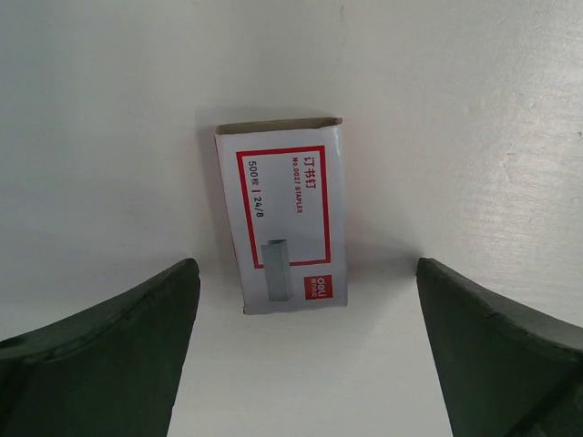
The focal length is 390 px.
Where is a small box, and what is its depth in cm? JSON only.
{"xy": [281, 154], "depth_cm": 11.8}
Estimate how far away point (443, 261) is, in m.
0.151
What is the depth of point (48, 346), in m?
0.069
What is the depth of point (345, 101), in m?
0.123
